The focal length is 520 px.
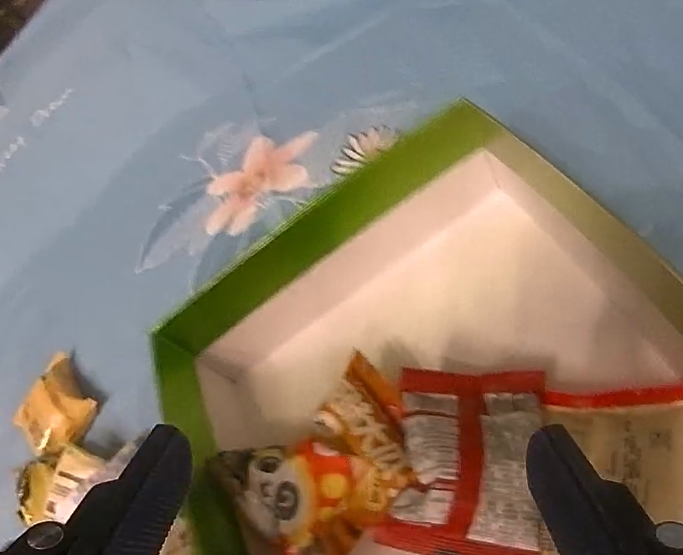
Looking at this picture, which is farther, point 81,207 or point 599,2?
point 81,207

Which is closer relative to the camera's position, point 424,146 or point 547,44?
point 424,146

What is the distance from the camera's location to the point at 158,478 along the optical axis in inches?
3.62

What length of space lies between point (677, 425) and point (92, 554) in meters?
0.20

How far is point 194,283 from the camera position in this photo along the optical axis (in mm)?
376

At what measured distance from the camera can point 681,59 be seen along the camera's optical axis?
0.901 feet

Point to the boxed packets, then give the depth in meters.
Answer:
(450,474), 0.177 meters

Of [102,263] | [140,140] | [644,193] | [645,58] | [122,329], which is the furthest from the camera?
[140,140]

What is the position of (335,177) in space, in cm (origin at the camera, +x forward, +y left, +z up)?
(35.5, 0.4, 7.0)

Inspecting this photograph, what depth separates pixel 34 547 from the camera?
0.217ft

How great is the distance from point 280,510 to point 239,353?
0.379ft

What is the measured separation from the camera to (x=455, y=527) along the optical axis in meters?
0.17

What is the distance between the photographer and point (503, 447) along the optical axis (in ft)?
0.59

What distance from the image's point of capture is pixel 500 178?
10.45 inches

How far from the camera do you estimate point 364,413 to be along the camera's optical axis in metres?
0.21

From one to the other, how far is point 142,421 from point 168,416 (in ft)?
0.44

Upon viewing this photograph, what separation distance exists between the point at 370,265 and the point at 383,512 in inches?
5.40

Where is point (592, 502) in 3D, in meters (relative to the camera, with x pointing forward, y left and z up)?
(0.075, -0.043, -0.039)
